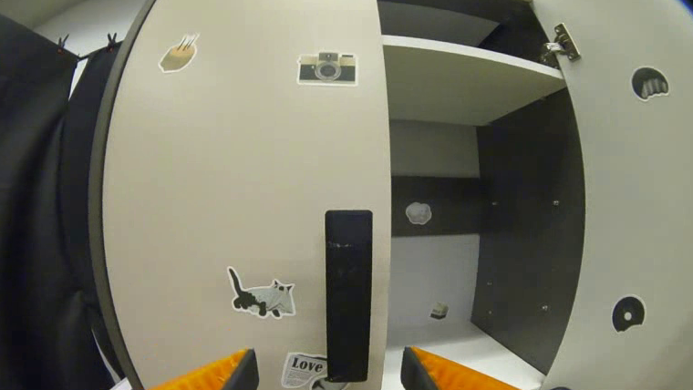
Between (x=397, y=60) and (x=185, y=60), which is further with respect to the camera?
(x=397, y=60)

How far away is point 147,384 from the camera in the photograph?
188mm

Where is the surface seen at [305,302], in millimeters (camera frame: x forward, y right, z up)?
(206, -31, -93)

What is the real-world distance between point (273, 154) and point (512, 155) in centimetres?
38.8

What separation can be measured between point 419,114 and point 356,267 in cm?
38.0

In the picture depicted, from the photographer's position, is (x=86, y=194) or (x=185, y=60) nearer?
(x=185, y=60)

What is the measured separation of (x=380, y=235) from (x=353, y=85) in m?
0.134

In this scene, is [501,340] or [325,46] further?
[501,340]

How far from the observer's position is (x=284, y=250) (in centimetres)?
20.7

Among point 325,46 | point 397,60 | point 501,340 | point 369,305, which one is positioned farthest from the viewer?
point 501,340

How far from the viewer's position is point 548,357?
263 millimetres

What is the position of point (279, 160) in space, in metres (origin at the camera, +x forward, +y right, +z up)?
(0.210, -0.049, 0.029)

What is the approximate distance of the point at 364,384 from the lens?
8.09 inches

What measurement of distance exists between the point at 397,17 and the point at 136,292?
55.1cm

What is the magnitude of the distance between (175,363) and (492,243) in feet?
1.685

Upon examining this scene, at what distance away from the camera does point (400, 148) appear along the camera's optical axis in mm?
496

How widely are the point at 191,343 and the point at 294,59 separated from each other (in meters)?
0.291

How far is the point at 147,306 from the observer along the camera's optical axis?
7.67 inches

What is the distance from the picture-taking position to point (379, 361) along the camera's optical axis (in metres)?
0.203

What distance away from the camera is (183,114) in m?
0.207

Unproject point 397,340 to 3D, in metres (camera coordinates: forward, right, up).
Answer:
(0.470, 0.097, -0.302)

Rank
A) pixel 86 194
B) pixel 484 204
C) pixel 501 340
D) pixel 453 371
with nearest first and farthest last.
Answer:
1. pixel 453 371
2. pixel 501 340
3. pixel 484 204
4. pixel 86 194

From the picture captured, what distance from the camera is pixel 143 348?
191 millimetres
